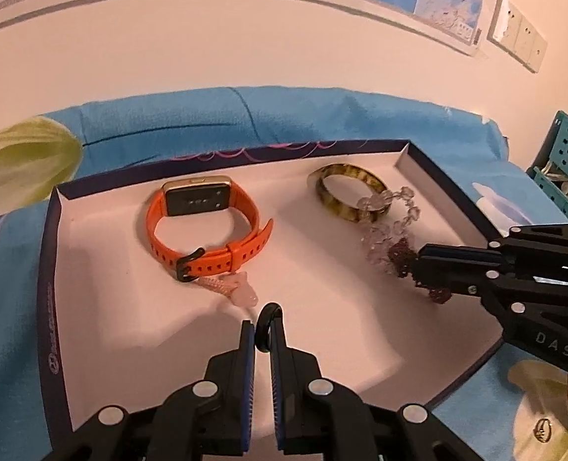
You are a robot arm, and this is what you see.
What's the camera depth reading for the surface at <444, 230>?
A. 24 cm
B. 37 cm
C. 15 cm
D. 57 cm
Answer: A.
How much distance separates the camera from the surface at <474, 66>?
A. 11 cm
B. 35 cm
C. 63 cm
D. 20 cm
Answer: B.
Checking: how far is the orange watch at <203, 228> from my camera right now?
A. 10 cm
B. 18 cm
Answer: B.
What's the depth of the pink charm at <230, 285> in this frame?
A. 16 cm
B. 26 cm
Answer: A.
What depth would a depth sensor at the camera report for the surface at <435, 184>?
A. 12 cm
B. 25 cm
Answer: B.
